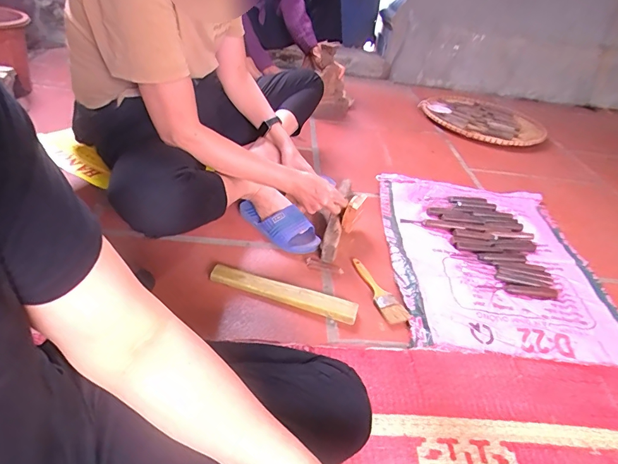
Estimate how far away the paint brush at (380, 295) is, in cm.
81.4
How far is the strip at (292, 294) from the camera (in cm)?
76.8
